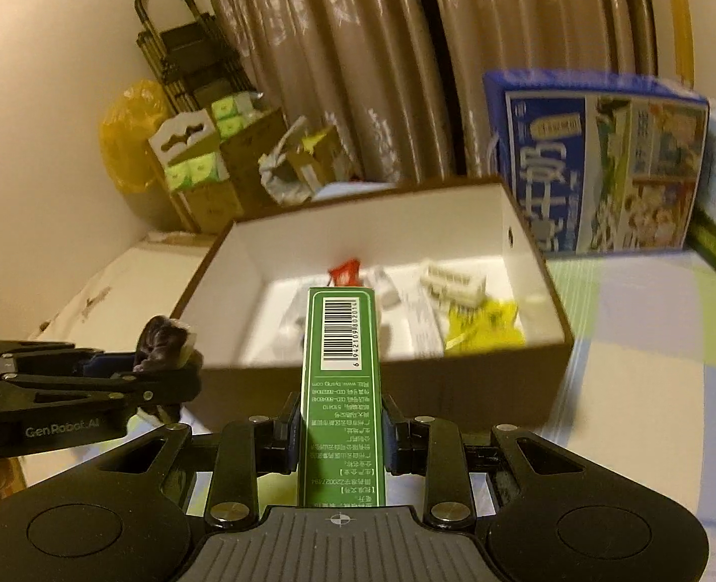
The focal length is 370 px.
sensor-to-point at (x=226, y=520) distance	51 millimeters
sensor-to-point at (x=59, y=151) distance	1147 millimeters
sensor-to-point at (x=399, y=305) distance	442 millimeters
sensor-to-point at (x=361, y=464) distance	108 millimeters
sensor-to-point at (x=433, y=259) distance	480 millimeters
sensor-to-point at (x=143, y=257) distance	1416 millimeters
